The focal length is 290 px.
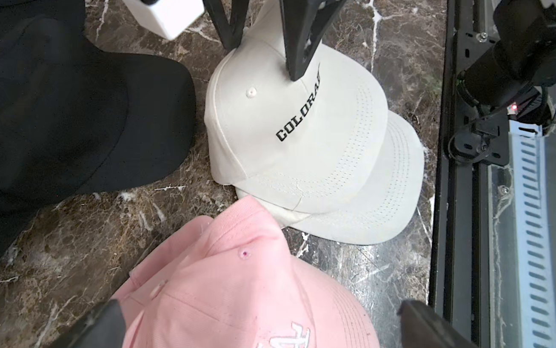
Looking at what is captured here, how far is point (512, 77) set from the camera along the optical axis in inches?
13.36

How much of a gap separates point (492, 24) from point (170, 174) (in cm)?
52.5

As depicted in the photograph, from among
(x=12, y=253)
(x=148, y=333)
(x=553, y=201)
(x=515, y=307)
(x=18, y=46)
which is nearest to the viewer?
(x=148, y=333)

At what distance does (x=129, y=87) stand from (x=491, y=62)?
1.431 feet

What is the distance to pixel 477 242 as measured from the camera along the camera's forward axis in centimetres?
34.8

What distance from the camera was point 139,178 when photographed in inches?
12.20

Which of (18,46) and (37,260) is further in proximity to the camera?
(37,260)

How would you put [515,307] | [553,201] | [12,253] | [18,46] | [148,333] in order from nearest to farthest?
[148,333] → [18,46] → [12,253] → [515,307] → [553,201]

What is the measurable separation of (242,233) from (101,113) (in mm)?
199

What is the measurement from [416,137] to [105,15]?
0.453 metres

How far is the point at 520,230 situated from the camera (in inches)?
14.02

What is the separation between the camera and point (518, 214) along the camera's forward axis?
0.362 metres

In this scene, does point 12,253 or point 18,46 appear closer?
point 18,46

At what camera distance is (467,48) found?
0.427 meters

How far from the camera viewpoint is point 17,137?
22.1cm

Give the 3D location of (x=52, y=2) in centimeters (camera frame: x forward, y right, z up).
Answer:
(35.9, -31.4, 22.3)

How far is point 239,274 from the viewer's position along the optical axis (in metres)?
0.183

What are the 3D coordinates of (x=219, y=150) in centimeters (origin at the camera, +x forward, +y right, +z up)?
(27.4, -5.8, 2.2)

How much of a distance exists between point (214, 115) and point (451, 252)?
29.6 centimetres

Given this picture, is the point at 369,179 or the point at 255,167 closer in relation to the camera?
the point at 255,167

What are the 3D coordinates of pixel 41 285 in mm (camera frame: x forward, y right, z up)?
(276, -236, -103)

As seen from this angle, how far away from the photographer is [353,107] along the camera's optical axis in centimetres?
30.3

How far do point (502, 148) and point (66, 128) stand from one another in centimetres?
49.5
